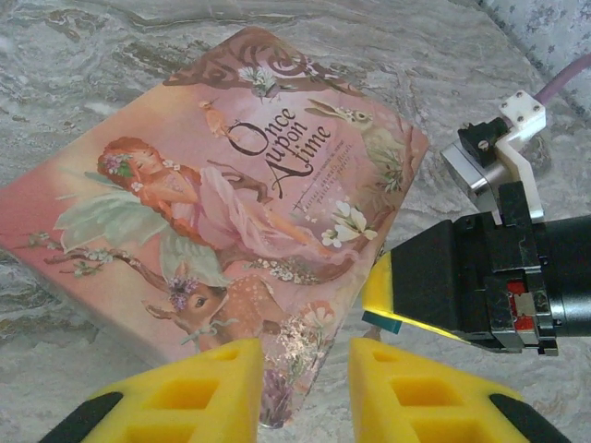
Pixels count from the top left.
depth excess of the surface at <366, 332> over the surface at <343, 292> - 9.3 cm
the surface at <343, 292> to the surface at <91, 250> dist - 12.8 cm
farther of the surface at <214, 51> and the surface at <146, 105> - the surface at <214, 51>
